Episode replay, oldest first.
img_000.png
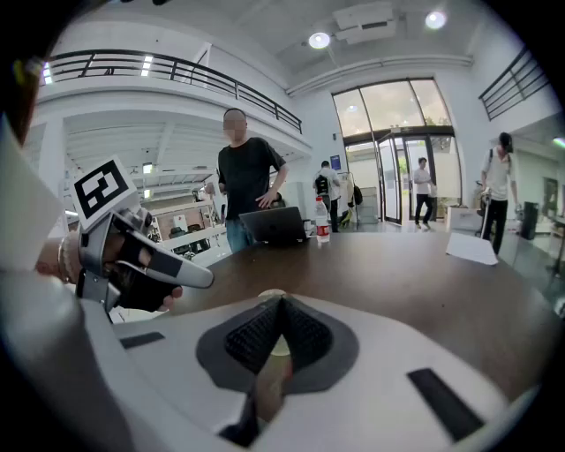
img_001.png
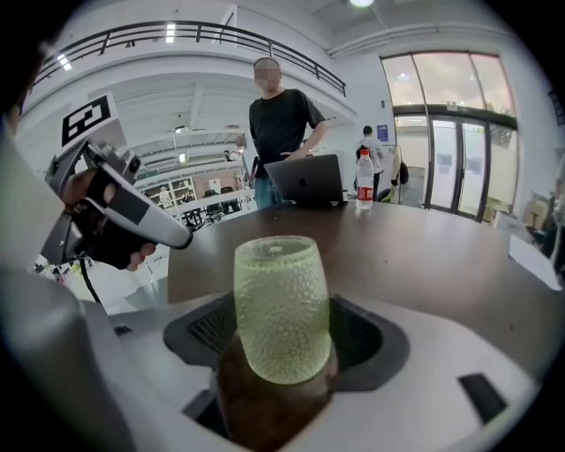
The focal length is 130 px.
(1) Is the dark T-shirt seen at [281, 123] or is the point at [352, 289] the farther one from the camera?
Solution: Between the dark T-shirt seen at [281, 123] and the point at [352, 289], the object deeper in the scene is the dark T-shirt seen at [281, 123].
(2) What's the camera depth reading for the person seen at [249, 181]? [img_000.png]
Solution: The camera's distance to the person seen at [249, 181] comes out to 961 mm.
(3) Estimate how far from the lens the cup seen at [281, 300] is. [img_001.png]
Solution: The cup seen at [281, 300] is at a depth of 67 mm.
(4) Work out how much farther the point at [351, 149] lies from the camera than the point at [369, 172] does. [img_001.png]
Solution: How much farther the point at [351, 149] is than the point at [369, 172] from the camera: 2899 mm.
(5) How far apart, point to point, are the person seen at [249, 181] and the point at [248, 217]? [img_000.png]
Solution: The distance separating the person seen at [249, 181] and the point at [248, 217] is roughly 451 mm.
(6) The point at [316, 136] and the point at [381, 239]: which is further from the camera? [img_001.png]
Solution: In terms of distance to the camera, between the point at [316, 136] and the point at [381, 239] the larger belongs to the point at [316, 136].
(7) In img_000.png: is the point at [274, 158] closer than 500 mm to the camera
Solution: no
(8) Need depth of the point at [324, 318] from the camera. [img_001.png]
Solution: In camera coordinates, the point at [324, 318] has a depth of 77 mm.
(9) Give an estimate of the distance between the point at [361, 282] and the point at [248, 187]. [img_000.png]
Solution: The 3D distance between the point at [361, 282] and the point at [248, 187] comes to 933 mm.
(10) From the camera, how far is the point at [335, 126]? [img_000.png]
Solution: The point at [335, 126] is at a depth of 3477 mm.
